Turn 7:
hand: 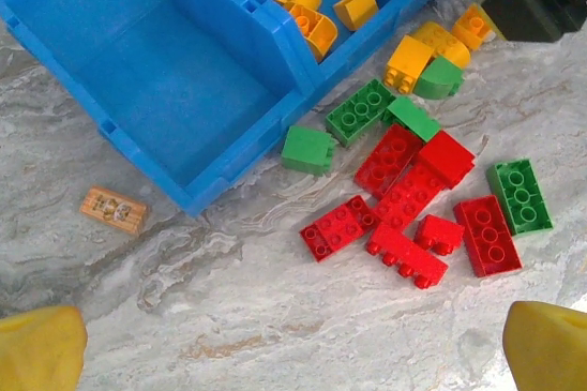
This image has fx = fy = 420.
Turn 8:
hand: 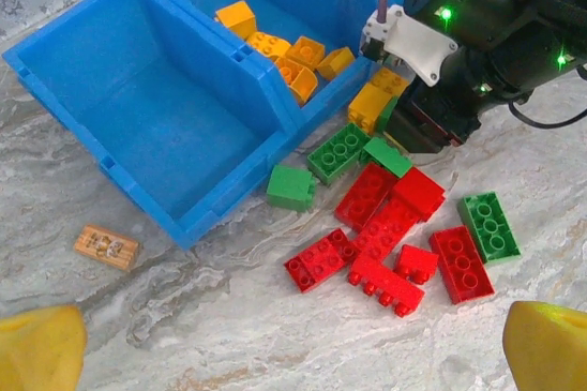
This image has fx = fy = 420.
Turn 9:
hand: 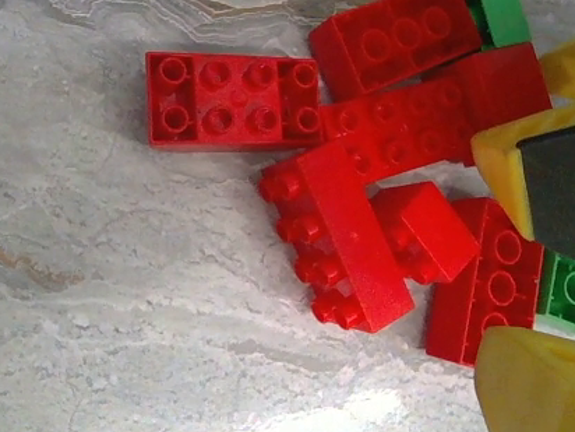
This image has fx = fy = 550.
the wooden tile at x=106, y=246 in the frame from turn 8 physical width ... 3.0 cm
